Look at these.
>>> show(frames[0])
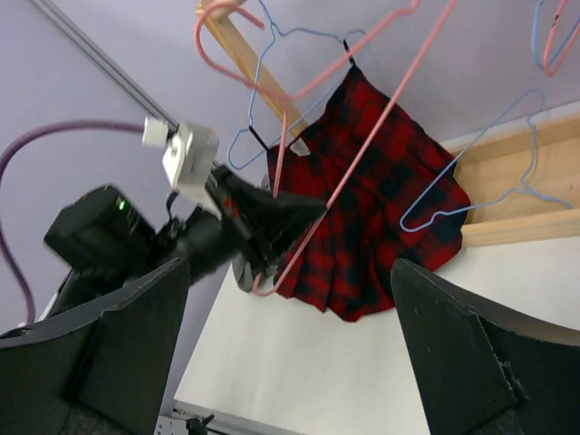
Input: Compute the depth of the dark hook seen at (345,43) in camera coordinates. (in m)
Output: approximately 0.743 m
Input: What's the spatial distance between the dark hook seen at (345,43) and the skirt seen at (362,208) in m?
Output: approximately 0.352 m
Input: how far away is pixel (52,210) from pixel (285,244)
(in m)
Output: approximately 0.718 m
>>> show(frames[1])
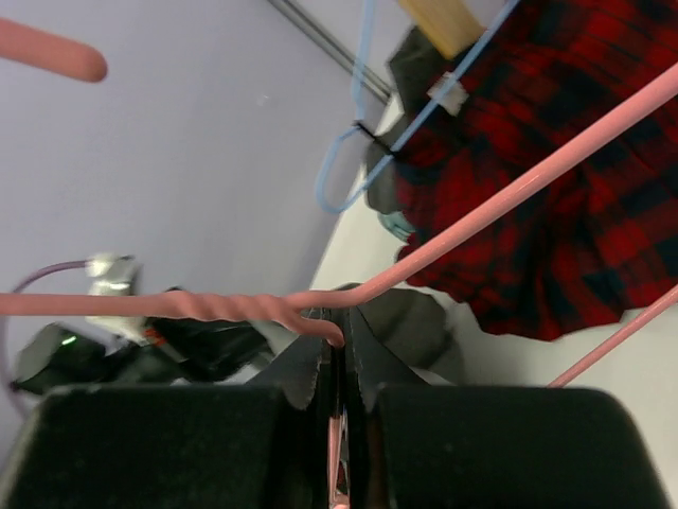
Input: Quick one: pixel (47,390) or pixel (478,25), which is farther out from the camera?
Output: pixel (478,25)
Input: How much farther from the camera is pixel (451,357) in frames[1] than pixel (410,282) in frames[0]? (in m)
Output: 0.524 m
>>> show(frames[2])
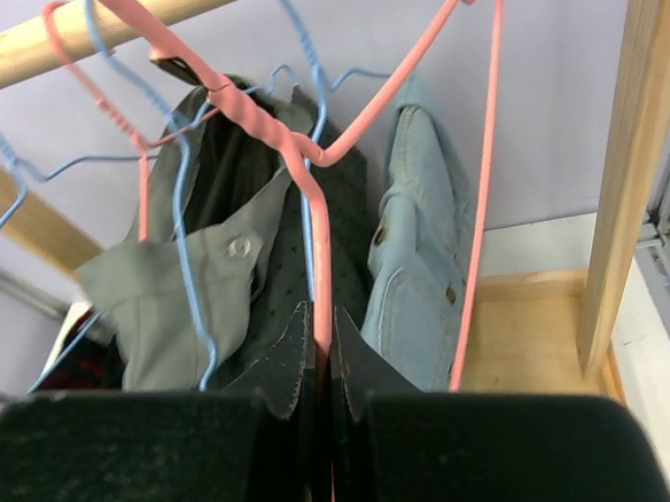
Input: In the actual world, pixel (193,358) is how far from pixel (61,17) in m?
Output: approximately 0.221 m
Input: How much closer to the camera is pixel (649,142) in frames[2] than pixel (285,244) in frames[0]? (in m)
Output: 0.108 m
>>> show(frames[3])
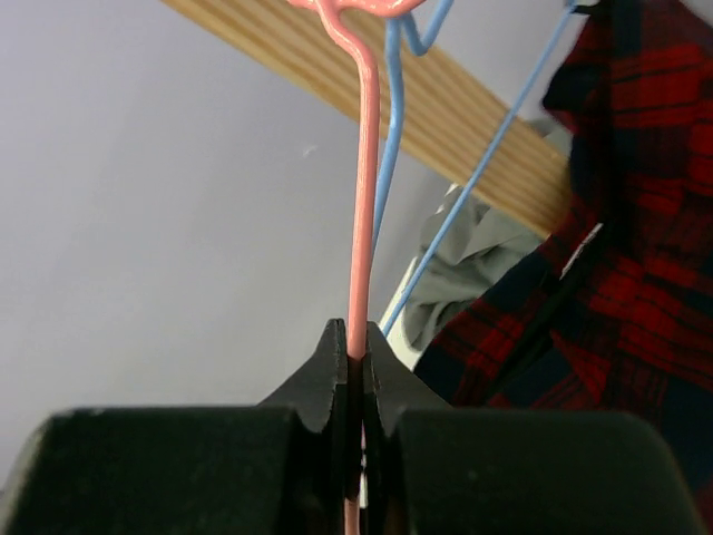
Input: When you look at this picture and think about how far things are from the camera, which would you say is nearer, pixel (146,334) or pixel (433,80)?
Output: pixel (433,80)
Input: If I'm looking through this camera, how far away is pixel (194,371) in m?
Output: approximately 0.737 m
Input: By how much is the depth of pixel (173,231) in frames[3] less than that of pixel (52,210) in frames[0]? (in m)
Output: 0.158 m
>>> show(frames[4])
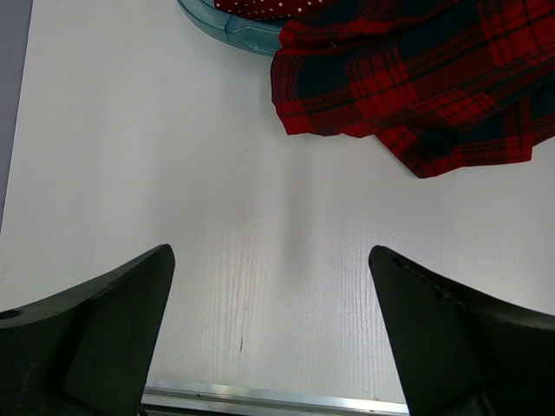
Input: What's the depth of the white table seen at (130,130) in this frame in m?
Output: approximately 0.368 m
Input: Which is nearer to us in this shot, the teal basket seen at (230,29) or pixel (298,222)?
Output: the teal basket seen at (230,29)
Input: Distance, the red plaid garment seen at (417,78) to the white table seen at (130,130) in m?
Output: approximately 0.297 m
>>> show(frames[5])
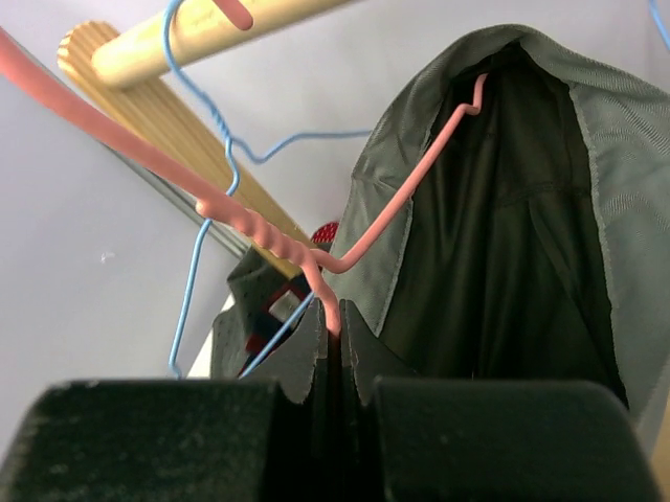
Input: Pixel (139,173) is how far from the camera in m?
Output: approximately 0.827 m
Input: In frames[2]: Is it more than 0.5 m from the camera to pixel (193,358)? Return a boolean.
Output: false
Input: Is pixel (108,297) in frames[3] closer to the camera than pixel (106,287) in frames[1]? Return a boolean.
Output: false
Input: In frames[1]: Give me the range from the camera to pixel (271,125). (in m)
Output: approximately 0.882 m
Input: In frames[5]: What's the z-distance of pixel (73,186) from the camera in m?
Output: approximately 0.735 m
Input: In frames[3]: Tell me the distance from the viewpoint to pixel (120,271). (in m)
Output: approximately 0.639 m
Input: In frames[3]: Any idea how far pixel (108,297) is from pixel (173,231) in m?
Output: approximately 0.134 m
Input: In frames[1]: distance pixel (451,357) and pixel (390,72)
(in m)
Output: approximately 0.431 m
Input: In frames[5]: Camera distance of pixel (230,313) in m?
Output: approximately 0.711 m
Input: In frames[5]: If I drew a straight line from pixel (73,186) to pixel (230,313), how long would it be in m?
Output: approximately 0.370 m
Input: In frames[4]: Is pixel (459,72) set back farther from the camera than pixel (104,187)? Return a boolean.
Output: false
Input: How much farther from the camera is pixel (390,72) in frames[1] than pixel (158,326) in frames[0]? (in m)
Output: 0.318 m
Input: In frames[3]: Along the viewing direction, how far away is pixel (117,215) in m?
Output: approximately 0.617 m
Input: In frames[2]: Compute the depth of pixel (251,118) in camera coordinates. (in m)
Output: approximately 0.099 m
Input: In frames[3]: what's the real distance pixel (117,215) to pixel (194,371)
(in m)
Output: approximately 0.284 m
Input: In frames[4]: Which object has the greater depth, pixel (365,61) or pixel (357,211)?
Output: pixel (357,211)
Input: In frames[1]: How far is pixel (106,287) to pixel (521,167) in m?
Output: approximately 0.422 m
